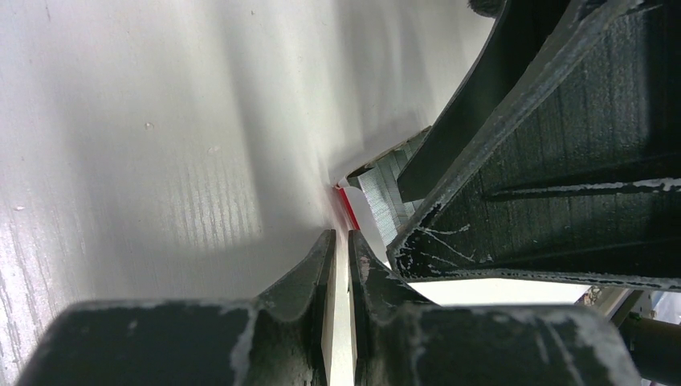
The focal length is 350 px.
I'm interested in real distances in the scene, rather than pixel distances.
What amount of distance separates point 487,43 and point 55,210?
153mm

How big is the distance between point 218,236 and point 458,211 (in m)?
0.08

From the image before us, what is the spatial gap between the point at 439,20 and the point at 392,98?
2.66 inches

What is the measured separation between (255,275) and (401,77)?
0.12 m

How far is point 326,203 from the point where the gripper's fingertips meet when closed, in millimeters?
16

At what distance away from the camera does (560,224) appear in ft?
0.27

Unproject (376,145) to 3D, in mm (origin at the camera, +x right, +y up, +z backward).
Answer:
(15, 24, -172)

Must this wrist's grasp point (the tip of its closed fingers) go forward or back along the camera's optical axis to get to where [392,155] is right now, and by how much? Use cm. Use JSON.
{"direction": "forward", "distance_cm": 2.4}

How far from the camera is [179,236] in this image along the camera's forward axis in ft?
0.38

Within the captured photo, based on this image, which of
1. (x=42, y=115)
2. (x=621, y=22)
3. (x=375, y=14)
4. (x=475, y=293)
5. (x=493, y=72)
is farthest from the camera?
(x=475, y=293)

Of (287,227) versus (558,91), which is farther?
(287,227)

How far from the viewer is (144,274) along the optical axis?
11.0 cm

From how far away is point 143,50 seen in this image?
111 millimetres

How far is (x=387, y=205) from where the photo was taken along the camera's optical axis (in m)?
0.17

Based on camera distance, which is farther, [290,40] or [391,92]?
[391,92]

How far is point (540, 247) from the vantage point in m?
0.09

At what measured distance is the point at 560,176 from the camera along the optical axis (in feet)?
0.26

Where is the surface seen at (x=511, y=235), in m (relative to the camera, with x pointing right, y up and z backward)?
(0.042, -0.010, -0.088)

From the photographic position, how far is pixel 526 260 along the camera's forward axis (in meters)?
0.09

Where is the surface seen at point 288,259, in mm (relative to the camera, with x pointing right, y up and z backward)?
(-23, -26, -141)

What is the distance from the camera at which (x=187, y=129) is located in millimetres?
119

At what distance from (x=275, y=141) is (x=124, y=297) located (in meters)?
0.07

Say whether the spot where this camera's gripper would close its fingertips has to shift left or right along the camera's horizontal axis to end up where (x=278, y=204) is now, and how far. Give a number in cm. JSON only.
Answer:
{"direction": "left", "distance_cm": 2.5}

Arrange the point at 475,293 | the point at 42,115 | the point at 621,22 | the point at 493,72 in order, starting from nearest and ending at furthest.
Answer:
the point at 621,22 < the point at 42,115 < the point at 493,72 < the point at 475,293

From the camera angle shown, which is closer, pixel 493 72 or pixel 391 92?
pixel 493 72

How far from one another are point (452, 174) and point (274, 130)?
0.08 m

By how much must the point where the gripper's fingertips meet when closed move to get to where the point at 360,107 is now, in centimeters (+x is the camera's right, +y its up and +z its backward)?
(0.9, 6.0, -1.7)
